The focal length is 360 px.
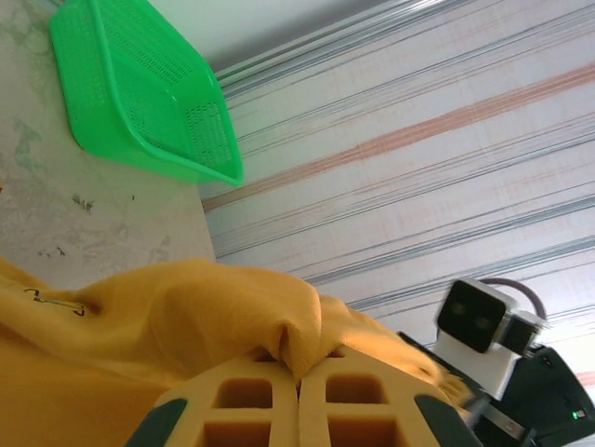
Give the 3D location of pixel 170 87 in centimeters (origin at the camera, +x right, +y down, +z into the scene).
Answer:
(-24.6, -26.7, 71.9)

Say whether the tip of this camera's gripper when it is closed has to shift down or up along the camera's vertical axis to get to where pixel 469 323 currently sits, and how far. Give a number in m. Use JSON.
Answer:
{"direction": "down", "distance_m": 0.038}

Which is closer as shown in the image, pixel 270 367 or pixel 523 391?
pixel 270 367

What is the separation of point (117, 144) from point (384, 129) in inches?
20.15

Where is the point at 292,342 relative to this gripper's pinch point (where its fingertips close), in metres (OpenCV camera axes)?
(-0.001, -0.010, -0.020)

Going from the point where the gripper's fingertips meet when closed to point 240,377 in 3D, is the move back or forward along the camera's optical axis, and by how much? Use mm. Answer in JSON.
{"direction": "back", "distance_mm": 22}

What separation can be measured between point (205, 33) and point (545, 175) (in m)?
0.724

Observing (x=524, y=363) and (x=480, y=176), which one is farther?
(x=480, y=176)

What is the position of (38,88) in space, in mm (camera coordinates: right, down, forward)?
(-298, -155, 418)

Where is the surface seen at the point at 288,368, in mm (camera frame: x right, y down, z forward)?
(-1, 30, 74)

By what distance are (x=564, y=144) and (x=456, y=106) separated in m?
0.207

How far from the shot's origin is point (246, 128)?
80.6 centimetres

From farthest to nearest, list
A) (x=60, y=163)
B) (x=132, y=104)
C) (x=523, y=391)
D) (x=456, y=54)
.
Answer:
(x=456, y=54)
(x=132, y=104)
(x=60, y=163)
(x=523, y=391)

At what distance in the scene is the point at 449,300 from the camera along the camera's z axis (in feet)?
0.875

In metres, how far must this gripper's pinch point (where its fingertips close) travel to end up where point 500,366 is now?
0.219

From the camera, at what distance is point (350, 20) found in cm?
74.6

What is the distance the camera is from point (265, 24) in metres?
0.771

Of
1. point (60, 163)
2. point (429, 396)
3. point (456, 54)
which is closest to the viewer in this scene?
point (429, 396)

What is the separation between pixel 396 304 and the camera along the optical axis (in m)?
0.720

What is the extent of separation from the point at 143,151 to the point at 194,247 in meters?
0.265

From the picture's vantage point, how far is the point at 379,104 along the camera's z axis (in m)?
0.746

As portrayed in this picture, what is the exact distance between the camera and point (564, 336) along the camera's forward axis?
0.650 metres

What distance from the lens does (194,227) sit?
0.681 m

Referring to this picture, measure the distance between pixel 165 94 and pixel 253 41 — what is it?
0.238 meters

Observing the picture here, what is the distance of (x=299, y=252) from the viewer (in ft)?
2.520

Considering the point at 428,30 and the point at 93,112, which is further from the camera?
the point at 428,30

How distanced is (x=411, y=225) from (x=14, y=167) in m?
0.632
